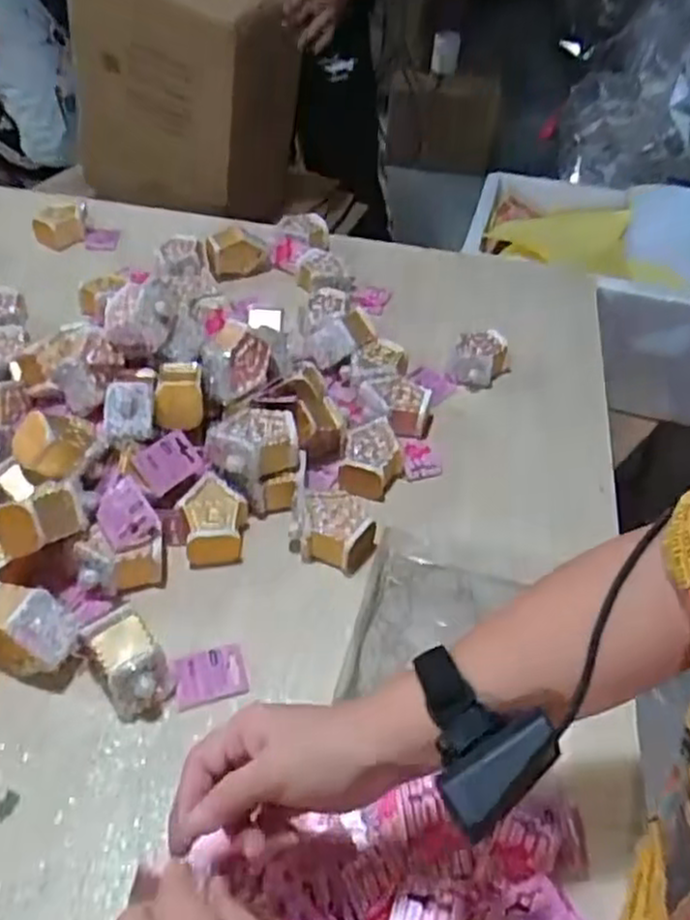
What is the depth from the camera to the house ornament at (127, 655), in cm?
61.5
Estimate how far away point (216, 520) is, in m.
0.720
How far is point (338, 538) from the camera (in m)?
0.719
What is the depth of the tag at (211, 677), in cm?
64.4
